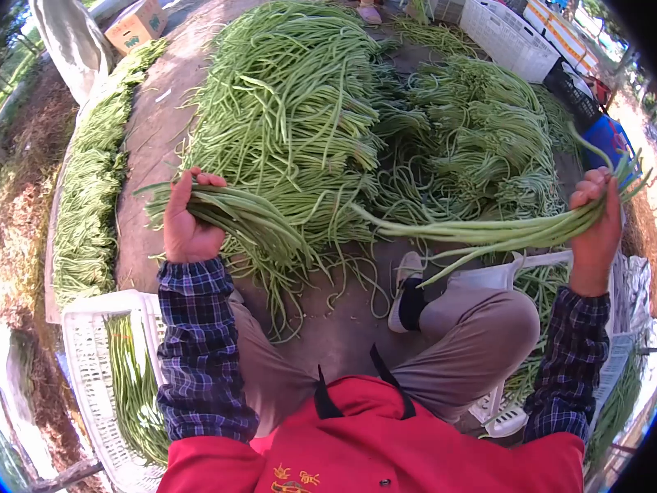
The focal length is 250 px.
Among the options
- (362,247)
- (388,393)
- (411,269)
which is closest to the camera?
(388,393)

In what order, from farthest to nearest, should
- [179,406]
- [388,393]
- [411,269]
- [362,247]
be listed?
[362,247] → [411,269] → [388,393] → [179,406]

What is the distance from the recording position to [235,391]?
257mm

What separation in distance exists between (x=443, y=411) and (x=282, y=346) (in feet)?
1.686

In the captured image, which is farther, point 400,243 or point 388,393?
point 400,243

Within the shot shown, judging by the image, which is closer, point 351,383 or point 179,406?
point 179,406

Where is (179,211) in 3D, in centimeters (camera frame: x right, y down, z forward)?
(-16.6, -4.0, 24.7)

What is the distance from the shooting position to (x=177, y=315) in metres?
0.233

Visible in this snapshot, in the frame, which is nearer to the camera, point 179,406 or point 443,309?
point 179,406

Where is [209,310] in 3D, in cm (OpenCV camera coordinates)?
(-13.2, 7.2, 25.3)

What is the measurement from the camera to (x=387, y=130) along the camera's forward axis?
80.8cm

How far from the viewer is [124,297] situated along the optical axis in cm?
55.5

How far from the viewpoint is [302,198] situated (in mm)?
626

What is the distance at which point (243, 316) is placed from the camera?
0.355 m

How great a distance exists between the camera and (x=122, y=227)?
2.707ft

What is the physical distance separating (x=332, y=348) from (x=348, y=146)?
0.571 m

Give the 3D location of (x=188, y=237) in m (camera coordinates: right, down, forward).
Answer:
(-0.156, -0.011, 0.252)

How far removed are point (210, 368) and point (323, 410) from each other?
0.198m

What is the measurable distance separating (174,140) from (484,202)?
1.289m

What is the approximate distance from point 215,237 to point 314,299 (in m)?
0.497

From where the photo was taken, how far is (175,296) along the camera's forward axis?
239mm

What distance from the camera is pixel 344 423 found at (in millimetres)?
293

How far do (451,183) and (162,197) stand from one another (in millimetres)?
862
